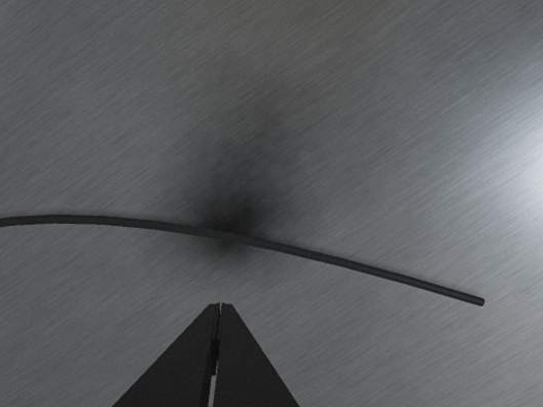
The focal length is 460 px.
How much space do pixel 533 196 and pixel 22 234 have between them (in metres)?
0.230

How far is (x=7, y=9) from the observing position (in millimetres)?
185

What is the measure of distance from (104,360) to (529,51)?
0.235 metres

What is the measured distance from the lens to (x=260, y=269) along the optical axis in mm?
212

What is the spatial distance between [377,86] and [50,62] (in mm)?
138

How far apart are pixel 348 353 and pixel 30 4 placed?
207mm

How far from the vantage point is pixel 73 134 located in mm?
195

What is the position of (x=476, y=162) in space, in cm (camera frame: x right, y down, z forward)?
(9.1, -1.8, 20.8)

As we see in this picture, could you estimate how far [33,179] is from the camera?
0.649ft

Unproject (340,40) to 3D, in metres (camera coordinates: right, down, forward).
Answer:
(0.029, -0.068, 0.195)

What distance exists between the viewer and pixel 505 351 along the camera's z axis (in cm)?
22.7

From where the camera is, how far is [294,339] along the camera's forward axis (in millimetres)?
219

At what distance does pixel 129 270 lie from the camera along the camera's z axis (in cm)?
20.8

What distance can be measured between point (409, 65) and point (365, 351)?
5.22 inches

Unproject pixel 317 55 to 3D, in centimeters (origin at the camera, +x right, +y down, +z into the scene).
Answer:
(1.9, -6.2, 19.6)

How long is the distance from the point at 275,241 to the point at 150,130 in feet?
0.242

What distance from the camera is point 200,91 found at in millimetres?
195

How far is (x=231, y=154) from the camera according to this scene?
201 mm
